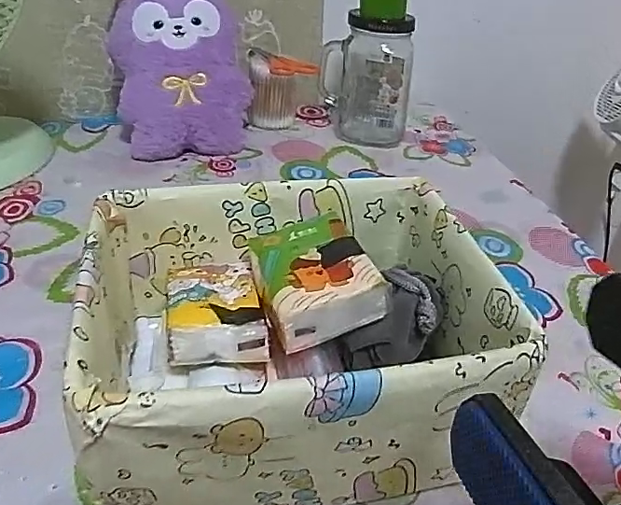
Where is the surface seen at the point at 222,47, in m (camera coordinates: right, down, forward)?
(-0.086, -0.209, 0.555)

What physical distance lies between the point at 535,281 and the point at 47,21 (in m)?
0.574

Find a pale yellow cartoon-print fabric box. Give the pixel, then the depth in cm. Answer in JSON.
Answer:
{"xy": [297, 458], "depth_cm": 21.9}

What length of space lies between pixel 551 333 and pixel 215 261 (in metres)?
0.238

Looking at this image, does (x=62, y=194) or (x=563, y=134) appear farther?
(x=563, y=134)

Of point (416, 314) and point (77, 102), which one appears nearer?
point (416, 314)

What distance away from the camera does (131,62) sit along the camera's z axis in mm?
536

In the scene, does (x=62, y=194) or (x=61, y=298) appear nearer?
(x=61, y=298)

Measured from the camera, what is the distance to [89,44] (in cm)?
60.1

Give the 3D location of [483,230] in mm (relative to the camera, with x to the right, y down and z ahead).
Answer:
(152, -18, 488)

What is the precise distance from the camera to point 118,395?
0.602 ft

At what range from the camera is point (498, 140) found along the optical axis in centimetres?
83.7

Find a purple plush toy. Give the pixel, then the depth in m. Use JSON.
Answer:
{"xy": [173, 66], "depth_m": 0.530}

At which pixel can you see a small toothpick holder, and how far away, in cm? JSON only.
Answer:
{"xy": [274, 94], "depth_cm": 61.7}

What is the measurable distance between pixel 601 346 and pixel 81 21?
25.02 inches

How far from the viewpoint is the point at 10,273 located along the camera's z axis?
386 mm

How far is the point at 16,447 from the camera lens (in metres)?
0.264

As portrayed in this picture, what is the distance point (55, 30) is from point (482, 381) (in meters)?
0.593

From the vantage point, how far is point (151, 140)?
0.542 meters

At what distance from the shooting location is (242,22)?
0.642m
